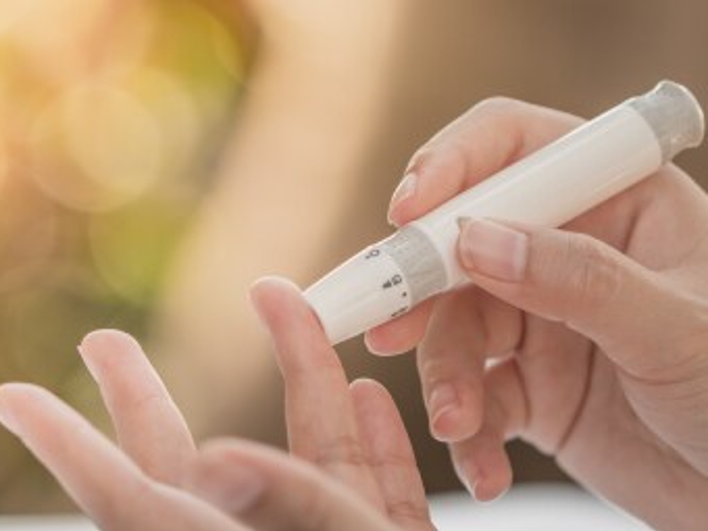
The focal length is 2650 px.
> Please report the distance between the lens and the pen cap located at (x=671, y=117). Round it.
61 cm
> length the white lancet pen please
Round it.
10 cm
